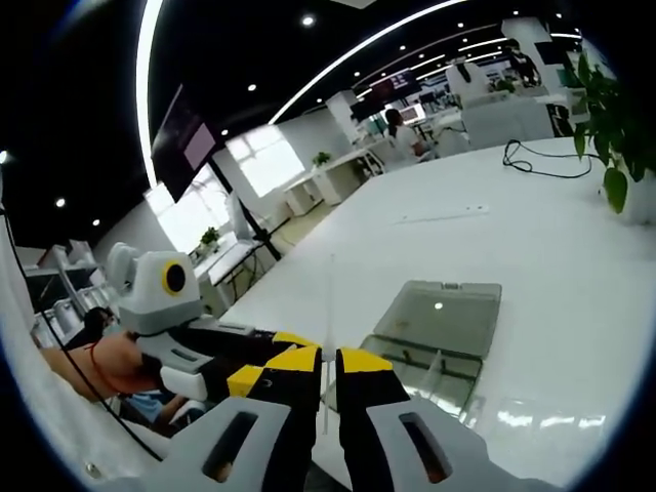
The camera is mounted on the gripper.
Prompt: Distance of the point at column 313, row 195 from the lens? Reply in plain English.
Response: 509cm, roughly.

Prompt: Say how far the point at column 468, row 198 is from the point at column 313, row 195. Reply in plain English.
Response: About 480cm.

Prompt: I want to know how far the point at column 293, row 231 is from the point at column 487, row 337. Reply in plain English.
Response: Around 432cm.

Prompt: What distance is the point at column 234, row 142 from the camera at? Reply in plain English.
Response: 465cm, roughly.

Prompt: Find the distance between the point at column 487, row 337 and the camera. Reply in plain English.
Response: I'd say 19cm.

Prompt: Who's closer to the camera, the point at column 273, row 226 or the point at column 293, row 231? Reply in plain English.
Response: The point at column 293, row 231, by the look of it.

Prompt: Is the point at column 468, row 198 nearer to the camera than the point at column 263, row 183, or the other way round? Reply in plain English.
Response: The point at column 468, row 198 is in front.

